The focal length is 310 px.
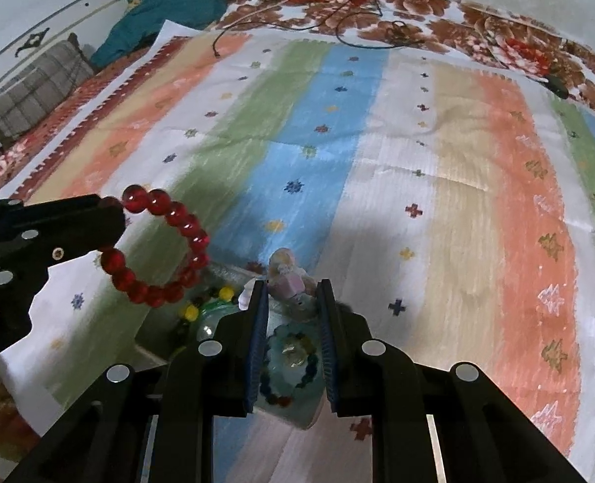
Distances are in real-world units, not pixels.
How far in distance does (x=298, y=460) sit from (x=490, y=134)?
49.2 cm

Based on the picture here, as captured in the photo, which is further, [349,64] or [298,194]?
[349,64]

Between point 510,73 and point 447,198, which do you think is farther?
point 510,73

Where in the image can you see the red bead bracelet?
[164, 252]

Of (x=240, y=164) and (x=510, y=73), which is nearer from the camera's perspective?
(x=240, y=164)

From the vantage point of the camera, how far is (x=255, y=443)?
205 mm

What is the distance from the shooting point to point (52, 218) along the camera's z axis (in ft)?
0.286

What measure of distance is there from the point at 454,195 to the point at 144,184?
404 millimetres

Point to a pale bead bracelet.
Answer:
[286,275]

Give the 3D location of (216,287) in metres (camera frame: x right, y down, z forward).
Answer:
(-0.076, 0.044, 0.276)

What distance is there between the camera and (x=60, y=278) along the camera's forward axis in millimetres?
302

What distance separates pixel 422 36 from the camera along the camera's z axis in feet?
1.926

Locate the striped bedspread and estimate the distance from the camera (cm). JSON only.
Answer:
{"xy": [471, 173], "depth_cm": 34.5}

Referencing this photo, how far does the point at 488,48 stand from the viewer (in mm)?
546

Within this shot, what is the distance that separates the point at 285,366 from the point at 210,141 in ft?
1.073

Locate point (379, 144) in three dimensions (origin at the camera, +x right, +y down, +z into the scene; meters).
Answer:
(0.111, -0.130, 0.384)

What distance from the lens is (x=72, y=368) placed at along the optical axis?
0.237m

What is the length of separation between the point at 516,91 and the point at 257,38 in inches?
24.25

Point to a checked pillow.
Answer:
[31,94]

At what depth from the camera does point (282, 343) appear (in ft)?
0.837

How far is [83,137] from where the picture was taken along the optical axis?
47.7 centimetres
